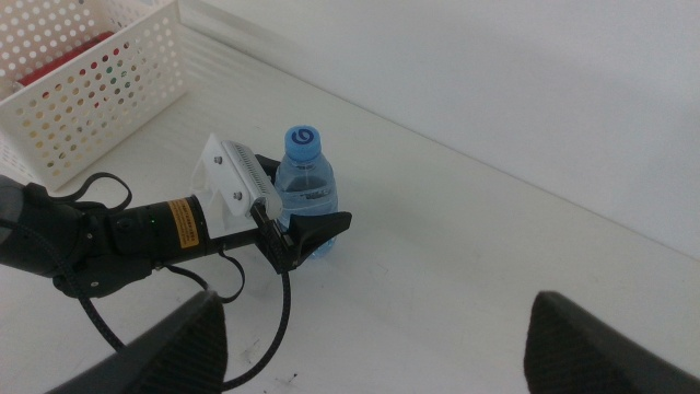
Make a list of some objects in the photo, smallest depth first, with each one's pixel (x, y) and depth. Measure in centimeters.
white perforated plastic basket: [55, 126]; 54.9 cm
red object: [35, 76]; 66.6 cm

